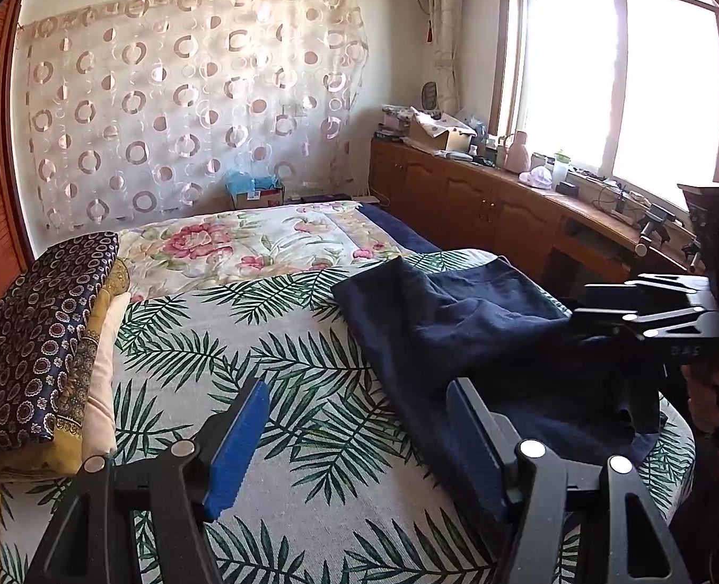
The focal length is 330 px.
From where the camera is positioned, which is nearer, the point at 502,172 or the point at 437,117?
the point at 502,172

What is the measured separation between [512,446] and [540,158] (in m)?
1.686

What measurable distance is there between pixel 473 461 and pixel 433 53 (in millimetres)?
2392

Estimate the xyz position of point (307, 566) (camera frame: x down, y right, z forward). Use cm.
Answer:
(15.4, -2.9, 13.5)

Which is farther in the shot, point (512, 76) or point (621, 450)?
point (512, 76)

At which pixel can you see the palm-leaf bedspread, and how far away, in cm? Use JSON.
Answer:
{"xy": [270, 371], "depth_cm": 26.3}

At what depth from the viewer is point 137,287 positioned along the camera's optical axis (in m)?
0.792

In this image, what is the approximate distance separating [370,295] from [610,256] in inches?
44.33

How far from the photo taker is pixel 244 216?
1257mm

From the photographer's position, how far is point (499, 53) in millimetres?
1406

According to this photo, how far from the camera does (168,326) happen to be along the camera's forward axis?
0.295 metres

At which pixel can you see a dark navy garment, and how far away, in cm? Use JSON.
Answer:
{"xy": [477, 329], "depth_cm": 25.0}

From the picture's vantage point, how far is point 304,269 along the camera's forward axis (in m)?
0.933

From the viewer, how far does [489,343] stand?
0.775 feet

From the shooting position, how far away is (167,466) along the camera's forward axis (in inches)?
2.46

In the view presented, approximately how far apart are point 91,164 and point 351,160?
166.5cm

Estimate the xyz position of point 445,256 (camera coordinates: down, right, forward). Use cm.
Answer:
(-5.2, 12.6, 47.0)

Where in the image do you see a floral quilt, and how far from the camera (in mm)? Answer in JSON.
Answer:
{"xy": [260, 244], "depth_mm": 1080}

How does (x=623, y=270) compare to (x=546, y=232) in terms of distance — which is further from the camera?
(x=546, y=232)

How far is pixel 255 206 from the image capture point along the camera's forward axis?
1716mm
